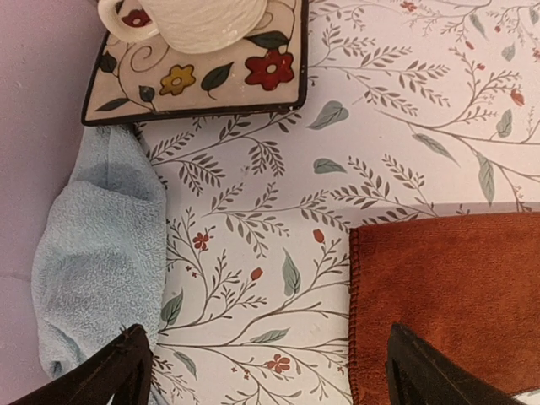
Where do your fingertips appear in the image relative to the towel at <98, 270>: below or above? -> Below.
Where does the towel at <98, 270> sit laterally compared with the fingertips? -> Left: 13.0 centimetres.
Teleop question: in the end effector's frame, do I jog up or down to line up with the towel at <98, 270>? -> Down.
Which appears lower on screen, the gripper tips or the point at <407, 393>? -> The point at <407, 393>.
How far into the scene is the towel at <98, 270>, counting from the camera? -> 18.9 centimetres.
